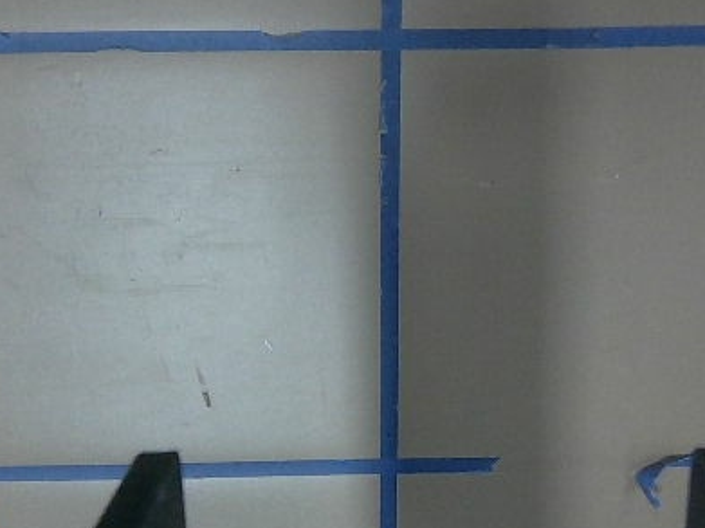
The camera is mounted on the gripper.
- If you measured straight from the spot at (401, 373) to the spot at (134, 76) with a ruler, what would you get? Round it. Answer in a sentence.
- The vector from the spot at (401, 373) to the spot at (134, 76) has a length of 21 cm.
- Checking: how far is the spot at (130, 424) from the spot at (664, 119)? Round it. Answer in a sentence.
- The estimated distance from the spot at (664, 119) to the spot at (130, 424) is 33 cm.
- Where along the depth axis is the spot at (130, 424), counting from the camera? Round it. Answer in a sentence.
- Relative to the camera, the spot at (130, 424) sits at a depth of 47 cm.
